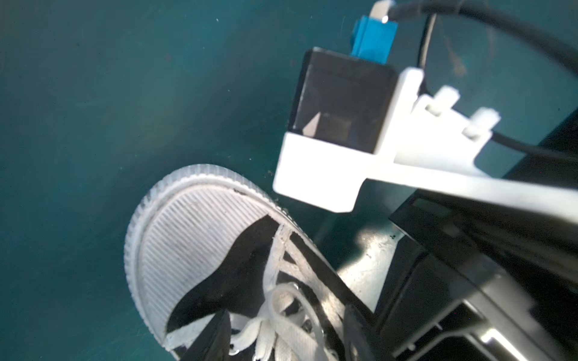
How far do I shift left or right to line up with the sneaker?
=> Should be 35 mm left.
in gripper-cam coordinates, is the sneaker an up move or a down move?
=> Up, toward the sneaker.
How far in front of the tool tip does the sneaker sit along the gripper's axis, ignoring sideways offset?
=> 23 mm ahead.
